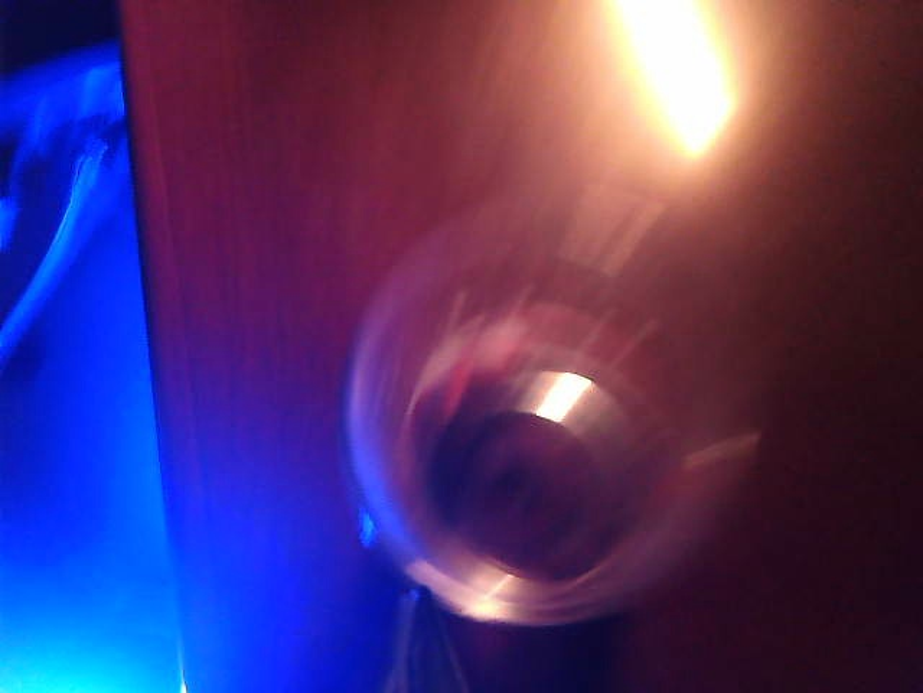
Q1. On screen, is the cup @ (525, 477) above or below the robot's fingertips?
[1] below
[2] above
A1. [2]

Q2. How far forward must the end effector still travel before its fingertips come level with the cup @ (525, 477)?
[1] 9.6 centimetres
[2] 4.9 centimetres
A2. [1]

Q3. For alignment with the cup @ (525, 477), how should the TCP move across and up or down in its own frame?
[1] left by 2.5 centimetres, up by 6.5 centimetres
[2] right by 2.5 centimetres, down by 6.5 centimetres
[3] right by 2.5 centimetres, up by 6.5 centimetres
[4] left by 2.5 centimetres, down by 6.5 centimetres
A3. [2]

